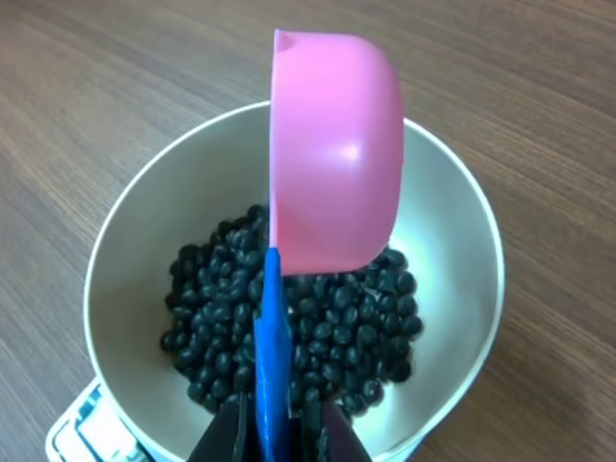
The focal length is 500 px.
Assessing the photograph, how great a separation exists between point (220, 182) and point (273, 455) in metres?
0.19

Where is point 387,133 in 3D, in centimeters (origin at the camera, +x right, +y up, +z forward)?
(1.9, 2.4, 12.5)

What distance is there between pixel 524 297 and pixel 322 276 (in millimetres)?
116

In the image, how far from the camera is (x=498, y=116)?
339 mm

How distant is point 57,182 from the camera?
0.38 m

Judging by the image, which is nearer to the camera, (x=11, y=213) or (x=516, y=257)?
(x=516, y=257)

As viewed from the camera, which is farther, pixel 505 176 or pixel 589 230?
pixel 505 176

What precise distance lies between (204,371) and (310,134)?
14.3cm

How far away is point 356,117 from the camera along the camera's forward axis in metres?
0.12

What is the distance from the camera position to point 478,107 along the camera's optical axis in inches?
13.59

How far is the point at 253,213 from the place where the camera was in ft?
0.88

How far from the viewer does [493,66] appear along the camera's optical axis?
0.36m

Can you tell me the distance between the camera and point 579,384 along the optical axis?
25.2 cm

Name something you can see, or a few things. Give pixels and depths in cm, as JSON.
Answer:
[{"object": "round white bowl", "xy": [473, 274], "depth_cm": 20.5}, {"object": "pink plastic scoop", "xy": [334, 153], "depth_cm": 12.2}]

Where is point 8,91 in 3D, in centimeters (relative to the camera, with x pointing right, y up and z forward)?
(-27.4, 12.8, 44.3)

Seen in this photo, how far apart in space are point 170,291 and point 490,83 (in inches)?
10.16

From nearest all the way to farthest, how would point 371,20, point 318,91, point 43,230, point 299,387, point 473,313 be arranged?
point 318,91 < point 473,313 < point 299,387 < point 43,230 < point 371,20

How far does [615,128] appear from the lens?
320 millimetres
